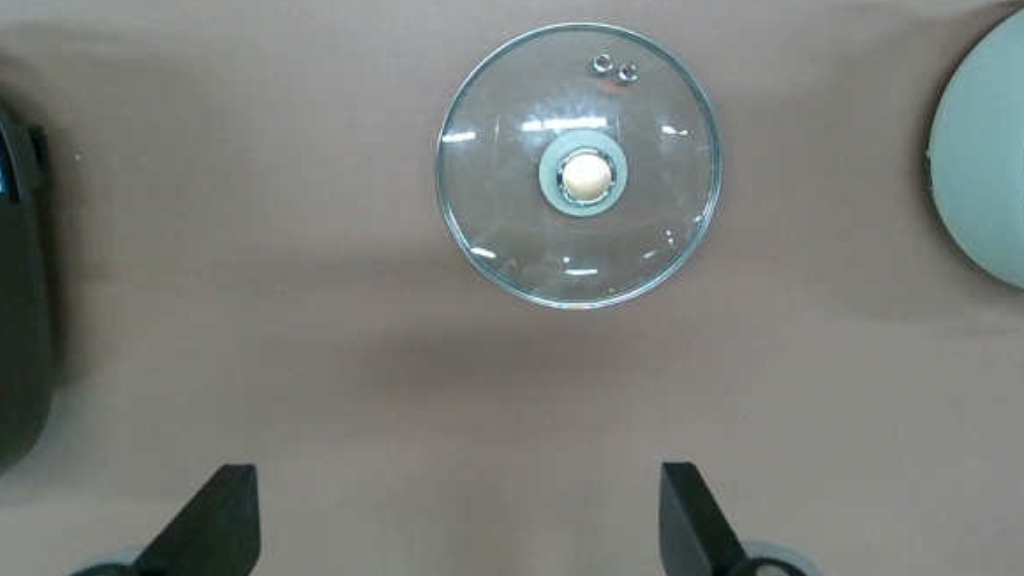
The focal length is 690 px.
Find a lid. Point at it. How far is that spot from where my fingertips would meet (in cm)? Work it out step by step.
Where the fingertips would meet: at (461, 478), depth: about 16.4 cm
Lid: at (577, 166), depth: about 53.6 cm
Ahead = object depth - fingertip depth = 53.6 - 16.4 = 37.2 cm
Right of the fingertips: about 6.7 cm
Down from the fingertips: about -10.5 cm
Straight-line distance = sqrt(ahead^2 + right^2 + down^2) = sqrt(37.2^2 + 6.7^2 + (-10.5)^2) = 39.2 cm
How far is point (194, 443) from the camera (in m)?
0.615
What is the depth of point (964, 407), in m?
0.619
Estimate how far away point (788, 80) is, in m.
0.562
